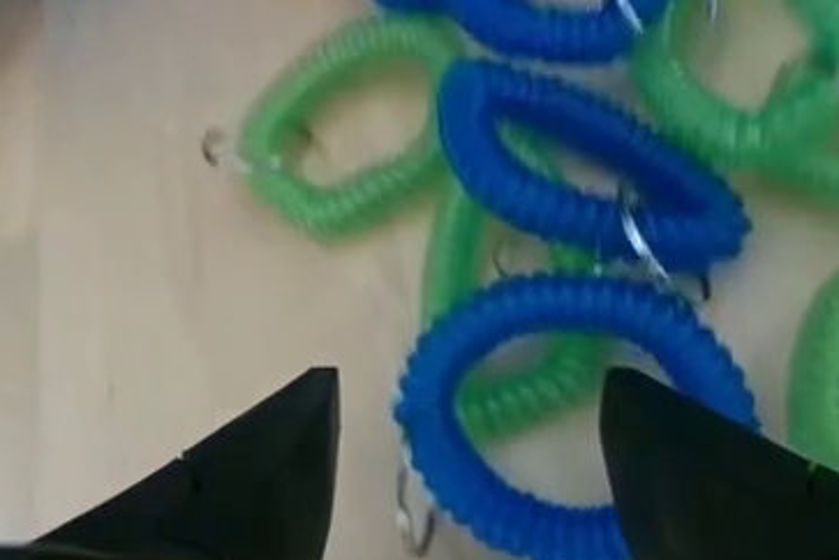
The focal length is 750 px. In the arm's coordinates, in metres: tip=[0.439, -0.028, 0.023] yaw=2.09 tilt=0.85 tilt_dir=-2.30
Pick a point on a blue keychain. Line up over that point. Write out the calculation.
Blue keychain: pixel (574, 422)
Going straight down, the gripper lands at: (513, 442)
Gap right in the image ≈ 0.010 m
Gap up in the image ≈ 0.003 m
Image right, in the arm's axes = (cos(yaw), sin(yaw)) = (cos(2.09), sin(2.09)) = (-0.496, 0.868)
Image up, in the arm's axes = (-sin(yaw), cos(yaw)) = (-0.868, -0.496)
Move = gap right × image right + gap up × image up = 0.010 × (-0.496, 0.868) + 0.003 × (-0.868, -0.496) = (-0.008, 0.007) m
Target = tip + move = (0.439, -0.028) + (-0.008, 0.007) = (0.431, -0.021) m
Length of the move = √((-0.008)² + 0.007²) = 0.011 m
Lined up already (within 0.02 m)? 0.011 < 0.02, so yes
